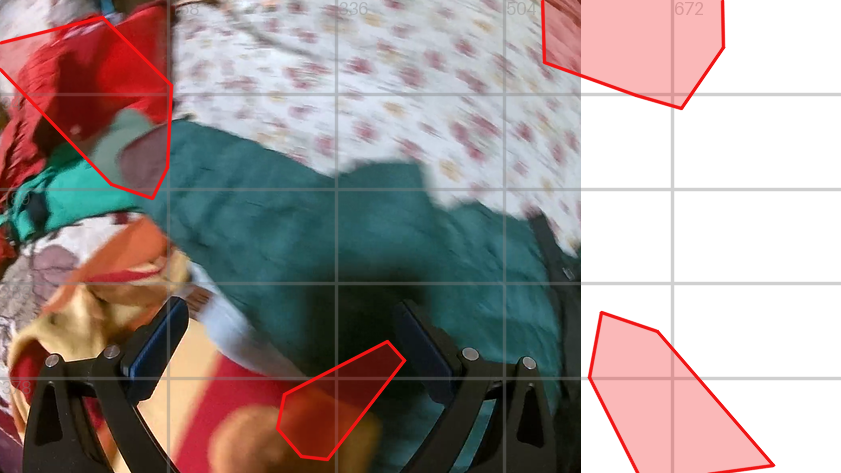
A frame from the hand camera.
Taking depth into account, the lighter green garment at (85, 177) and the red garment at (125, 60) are 238 millimeters apart.
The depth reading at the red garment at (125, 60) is 274 millimeters.
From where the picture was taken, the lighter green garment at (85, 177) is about 224 millimeters away.
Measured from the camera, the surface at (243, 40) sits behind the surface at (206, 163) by 72 millimeters.
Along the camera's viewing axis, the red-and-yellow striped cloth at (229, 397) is 166 millimeters out.
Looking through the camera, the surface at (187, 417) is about 148 millimeters away.
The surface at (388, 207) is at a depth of 155 millimeters.
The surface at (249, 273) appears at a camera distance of 205 millimeters.
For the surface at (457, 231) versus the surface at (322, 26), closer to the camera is the surface at (457, 231).
